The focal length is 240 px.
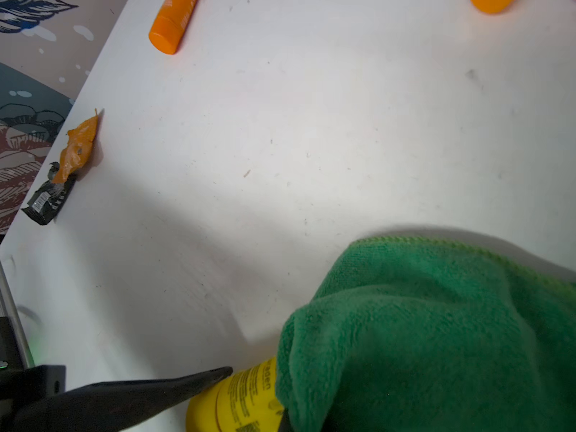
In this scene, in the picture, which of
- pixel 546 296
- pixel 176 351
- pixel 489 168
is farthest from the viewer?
pixel 176 351

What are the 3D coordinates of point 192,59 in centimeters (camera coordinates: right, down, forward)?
(-10.2, -15.9, 27.0)

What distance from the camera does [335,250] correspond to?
5.58 inches

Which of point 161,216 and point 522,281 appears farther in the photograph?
point 161,216

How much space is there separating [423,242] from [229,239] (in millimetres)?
132

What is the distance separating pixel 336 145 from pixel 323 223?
0.049m

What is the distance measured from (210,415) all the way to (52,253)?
1.113 feet

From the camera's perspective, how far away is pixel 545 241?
0.097 metres

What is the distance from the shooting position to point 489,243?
0.351 feet

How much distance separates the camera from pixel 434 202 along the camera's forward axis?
0.399 feet

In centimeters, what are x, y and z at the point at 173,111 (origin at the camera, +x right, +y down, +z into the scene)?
(-12.0, -10.3, 26.5)

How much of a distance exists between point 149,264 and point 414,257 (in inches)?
8.64

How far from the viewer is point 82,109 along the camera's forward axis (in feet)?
1.325

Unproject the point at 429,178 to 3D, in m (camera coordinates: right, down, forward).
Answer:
(0.077, -0.019, 0.125)

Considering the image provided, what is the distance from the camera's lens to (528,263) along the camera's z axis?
3.88 inches

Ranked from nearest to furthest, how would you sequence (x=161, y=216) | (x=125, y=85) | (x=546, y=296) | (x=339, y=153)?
(x=546, y=296), (x=339, y=153), (x=161, y=216), (x=125, y=85)

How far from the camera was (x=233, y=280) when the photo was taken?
0.174 meters

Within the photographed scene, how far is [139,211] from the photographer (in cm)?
25.4

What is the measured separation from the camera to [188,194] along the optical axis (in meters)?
0.221

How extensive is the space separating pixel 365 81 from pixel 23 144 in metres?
0.618

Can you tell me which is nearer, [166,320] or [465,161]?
[465,161]

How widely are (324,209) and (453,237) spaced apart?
0.071 meters

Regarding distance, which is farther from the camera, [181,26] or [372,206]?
[181,26]
